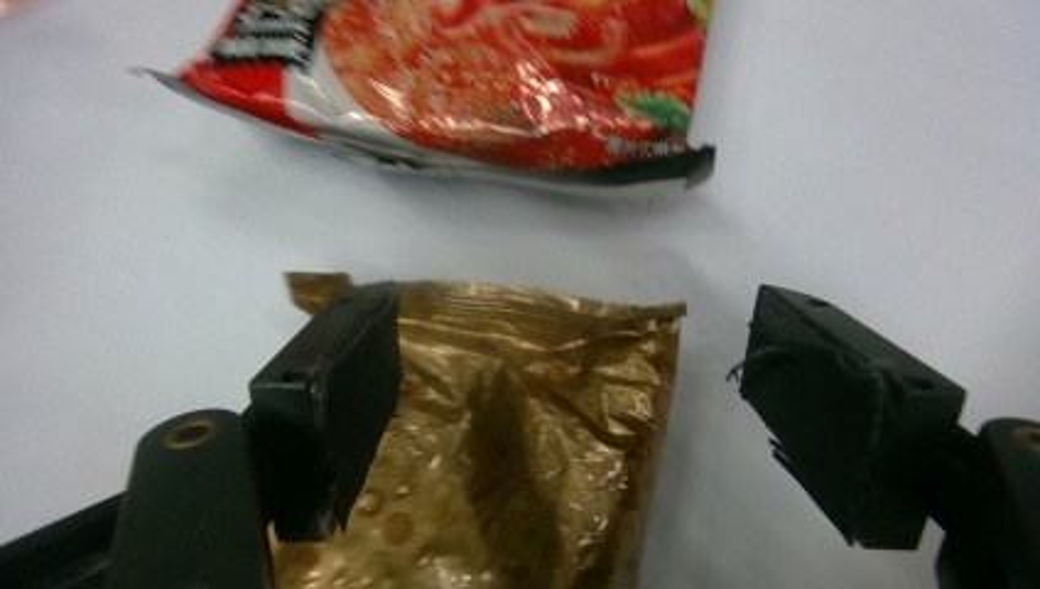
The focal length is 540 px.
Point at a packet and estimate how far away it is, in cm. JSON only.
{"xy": [533, 92], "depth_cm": 13.3}
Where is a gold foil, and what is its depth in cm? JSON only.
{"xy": [504, 496], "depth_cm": 10.8}
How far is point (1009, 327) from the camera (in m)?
0.140
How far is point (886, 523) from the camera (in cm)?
6.9
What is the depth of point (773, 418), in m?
0.089
